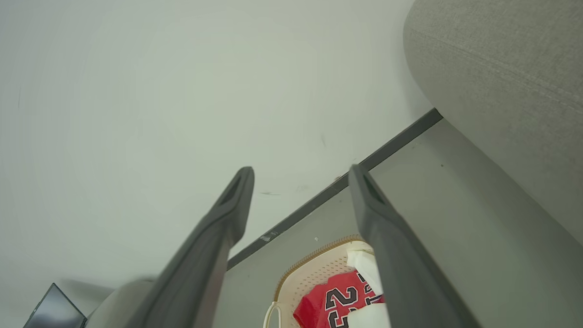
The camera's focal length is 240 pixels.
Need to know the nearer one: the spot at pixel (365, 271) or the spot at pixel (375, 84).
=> the spot at pixel (365, 271)
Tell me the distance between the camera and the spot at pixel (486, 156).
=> 19.8 in
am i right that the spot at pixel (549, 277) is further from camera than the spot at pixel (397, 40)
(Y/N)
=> N
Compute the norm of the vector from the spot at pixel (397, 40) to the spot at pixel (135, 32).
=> 20.3 in
